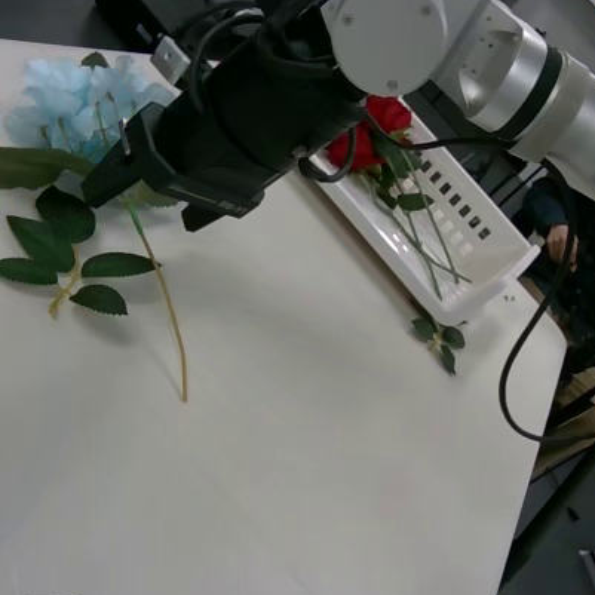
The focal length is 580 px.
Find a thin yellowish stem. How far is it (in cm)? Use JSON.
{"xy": [134, 215], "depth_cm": 52.6}
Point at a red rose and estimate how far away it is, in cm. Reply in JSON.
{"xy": [389, 116], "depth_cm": 85.3}
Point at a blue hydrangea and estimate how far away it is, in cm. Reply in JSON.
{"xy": [88, 113], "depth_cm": 45.3}
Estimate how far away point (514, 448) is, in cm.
74.4
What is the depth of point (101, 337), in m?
0.43
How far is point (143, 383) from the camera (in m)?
0.43
